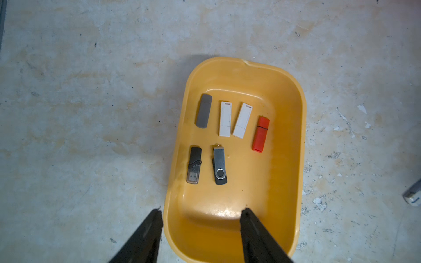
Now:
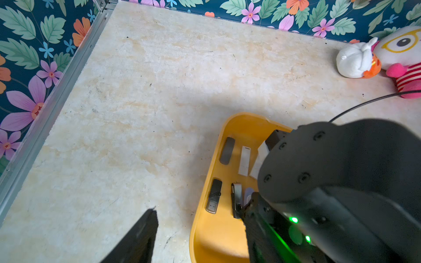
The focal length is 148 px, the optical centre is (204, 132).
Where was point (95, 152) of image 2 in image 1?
[50, 143]
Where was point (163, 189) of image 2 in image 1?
[136, 168]
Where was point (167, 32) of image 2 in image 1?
out of view
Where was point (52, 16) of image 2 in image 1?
out of view
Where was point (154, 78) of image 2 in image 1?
[98, 34]
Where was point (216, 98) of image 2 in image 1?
[183, 47]
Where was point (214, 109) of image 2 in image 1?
[183, 62]
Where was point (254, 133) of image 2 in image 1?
[234, 83]
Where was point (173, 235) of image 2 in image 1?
hidden
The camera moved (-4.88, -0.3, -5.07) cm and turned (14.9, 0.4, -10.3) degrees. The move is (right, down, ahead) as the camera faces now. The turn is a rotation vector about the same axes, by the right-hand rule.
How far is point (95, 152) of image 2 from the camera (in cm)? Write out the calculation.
Match in image 1: (50, 143)
Lens distortion: small
Without the rotation = (50, 143) rotated by (-14.9, -0.4, 10.3) degrees = (40, 154)
Parallax in x = 40 − 95 = -55 px
Pixels from centre = 40 − 204 = -164 px
Depth = (focal length × move right − pixels from centre × move ahead) ÷ parallax = (148 × (-4.88) − (-164) × (-5.07)) ÷ (-55) = (-722.24 − 831.48) ÷ (-55) = -1553.72 ÷ (-55) = 28.2 cm
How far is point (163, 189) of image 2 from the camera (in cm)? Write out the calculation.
Match in image 1: (136, 168)
Lens distortion: small
Without the rotation = (136, 168) rotated by (-14.9, -0.4, 10.3) degrees = (119, 198)
Parallax in x = 119 − 163 = -44 px
Pixels from centre = 119 − 204 = -85 px
Depth = (focal length × move right − pixels from centre × move ahead) ÷ parallax = (148 × (-4.88) − (-85) × (-5.07)) ÷ (-44) = (-722.24 − 430.95) ÷ (-44) = -1153.19 ÷ (-44) = 26.2 cm
